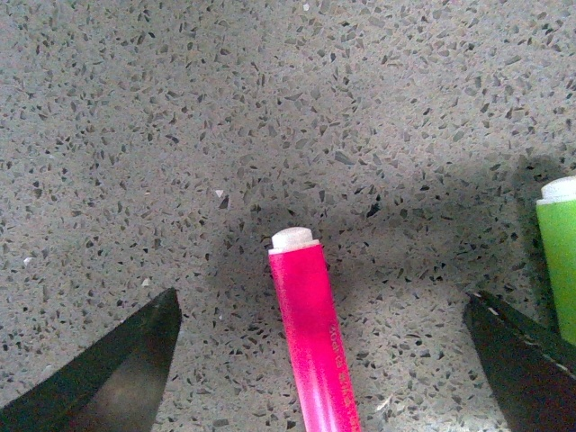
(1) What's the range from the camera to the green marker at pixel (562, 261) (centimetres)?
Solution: 9.3 centimetres.
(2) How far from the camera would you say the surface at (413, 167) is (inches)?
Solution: 4.4 inches.
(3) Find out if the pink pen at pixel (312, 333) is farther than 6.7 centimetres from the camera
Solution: Yes.
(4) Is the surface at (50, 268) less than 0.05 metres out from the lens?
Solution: No.
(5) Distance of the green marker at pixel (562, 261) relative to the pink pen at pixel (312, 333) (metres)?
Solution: 0.069 metres.
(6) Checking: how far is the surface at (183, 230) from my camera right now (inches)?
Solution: 4.8 inches.
